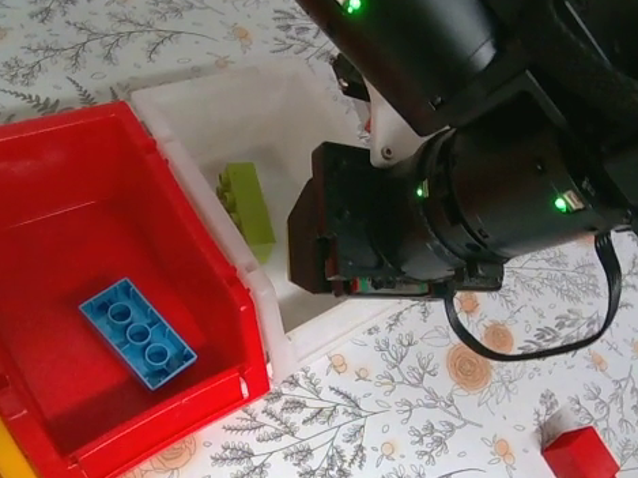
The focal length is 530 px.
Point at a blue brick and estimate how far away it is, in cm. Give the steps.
Position in the image: (147, 345)
Edges: (102, 293), (176, 375)
Apparent size = √((176 − 102)² + (375 − 293)²) = 110 px
Actual size ≈ 6.3 cm
Distance = focal length × actual size ÷ apparent size = 530 × 6.3 ÷ 110 = 30.4 cm
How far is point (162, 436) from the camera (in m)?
0.276
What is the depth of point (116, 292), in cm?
30.9
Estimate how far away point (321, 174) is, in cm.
23.0
